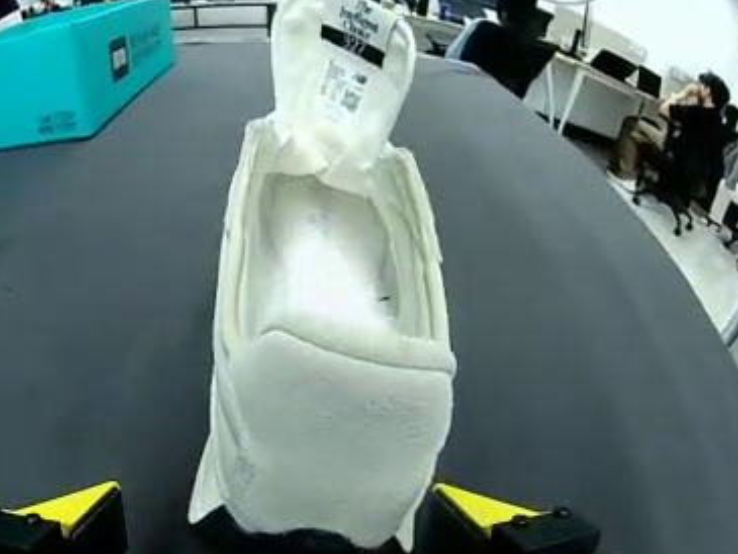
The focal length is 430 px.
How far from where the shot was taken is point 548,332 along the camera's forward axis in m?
0.268

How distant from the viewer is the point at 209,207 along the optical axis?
0.303 meters

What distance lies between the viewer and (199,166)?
350mm

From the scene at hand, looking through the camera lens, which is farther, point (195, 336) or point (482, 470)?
point (195, 336)

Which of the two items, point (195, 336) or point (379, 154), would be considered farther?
point (195, 336)

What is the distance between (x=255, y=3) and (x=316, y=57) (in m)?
2.556

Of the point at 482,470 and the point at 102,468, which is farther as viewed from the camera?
the point at 482,470

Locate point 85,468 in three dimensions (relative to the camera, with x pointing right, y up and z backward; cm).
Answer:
(-12.2, -8.3, -14.3)

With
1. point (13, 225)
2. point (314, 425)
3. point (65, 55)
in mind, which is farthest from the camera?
point (65, 55)

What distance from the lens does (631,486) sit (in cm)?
19.1

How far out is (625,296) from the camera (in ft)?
1.070

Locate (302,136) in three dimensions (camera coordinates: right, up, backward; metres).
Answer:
(-0.027, 0.061, -0.177)

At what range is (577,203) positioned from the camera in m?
0.440

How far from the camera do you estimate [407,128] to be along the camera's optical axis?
495mm

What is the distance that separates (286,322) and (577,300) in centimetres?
29.2

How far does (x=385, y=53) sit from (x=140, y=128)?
0.358 meters

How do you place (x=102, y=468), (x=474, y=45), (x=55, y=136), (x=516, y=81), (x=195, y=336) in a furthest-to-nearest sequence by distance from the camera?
(x=516, y=81), (x=474, y=45), (x=55, y=136), (x=195, y=336), (x=102, y=468)

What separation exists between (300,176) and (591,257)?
30.0 centimetres

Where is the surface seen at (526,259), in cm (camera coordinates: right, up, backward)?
(12.7, 1.6, -32.6)

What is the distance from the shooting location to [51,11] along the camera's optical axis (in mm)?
1870

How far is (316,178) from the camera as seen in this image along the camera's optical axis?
171 mm

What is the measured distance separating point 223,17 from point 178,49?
7.610 feet
